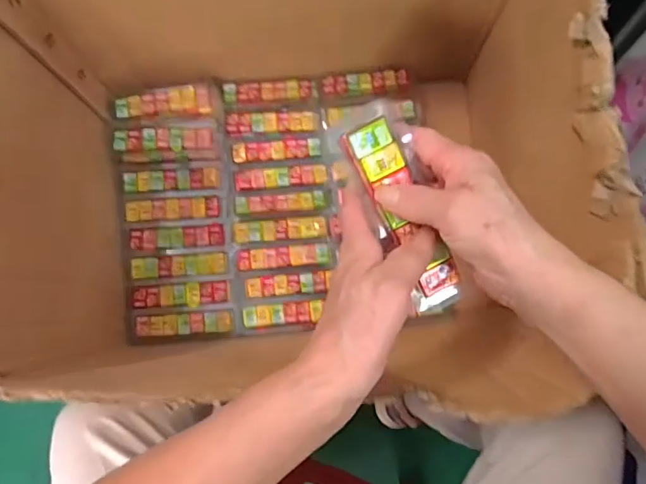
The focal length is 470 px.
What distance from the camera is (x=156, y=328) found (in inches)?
23.79

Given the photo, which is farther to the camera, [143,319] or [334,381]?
[143,319]

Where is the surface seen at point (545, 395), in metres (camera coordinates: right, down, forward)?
(0.164, 0.113, 0.350)

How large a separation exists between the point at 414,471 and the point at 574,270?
801 millimetres

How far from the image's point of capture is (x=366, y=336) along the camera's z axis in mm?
255

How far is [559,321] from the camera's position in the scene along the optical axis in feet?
0.84

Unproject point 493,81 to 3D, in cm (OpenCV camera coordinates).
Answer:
(21.2, -19.8, 58.8)

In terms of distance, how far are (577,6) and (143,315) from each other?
0.57 m

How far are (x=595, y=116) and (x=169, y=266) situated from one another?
0.50 metres

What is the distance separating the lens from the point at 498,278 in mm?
263

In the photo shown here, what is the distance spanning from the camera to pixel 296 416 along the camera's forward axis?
246 millimetres

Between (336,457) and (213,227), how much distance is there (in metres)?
0.49

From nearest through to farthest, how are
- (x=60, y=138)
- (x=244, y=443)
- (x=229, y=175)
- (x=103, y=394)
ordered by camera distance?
(x=244, y=443)
(x=103, y=394)
(x=60, y=138)
(x=229, y=175)

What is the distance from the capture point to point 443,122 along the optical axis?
0.73 m

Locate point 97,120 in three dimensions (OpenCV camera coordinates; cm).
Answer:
(-26.7, -14.4, 56.0)

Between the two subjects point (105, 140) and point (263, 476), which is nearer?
point (263, 476)

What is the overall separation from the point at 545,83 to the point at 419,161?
0.23 metres

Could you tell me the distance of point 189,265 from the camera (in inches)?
24.37

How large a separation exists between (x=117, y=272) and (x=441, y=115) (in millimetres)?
513

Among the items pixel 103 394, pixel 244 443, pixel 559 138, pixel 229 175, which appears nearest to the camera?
pixel 244 443

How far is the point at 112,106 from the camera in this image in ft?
1.99

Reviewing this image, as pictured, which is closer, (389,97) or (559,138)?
(559,138)

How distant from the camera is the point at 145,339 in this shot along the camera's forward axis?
1.964 feet
